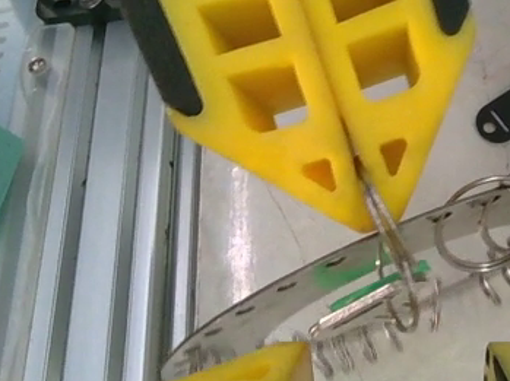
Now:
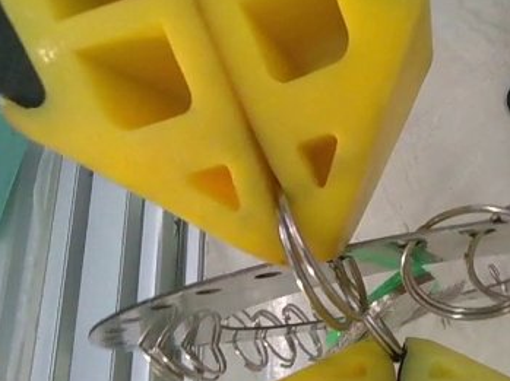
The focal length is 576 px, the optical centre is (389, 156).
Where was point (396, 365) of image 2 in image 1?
on the gripper
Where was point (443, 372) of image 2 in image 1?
on the gripper
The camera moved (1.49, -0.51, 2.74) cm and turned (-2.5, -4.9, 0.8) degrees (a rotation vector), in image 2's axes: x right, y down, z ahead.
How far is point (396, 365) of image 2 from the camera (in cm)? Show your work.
In image 1: it moves with the camera, so can't triangulate
Depth by eye ≈ 8.2 cm
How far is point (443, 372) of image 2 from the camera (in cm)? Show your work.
In image 1: it moves with the camera, so can't triangulate
Depth by eye ≈ 8.0 cm
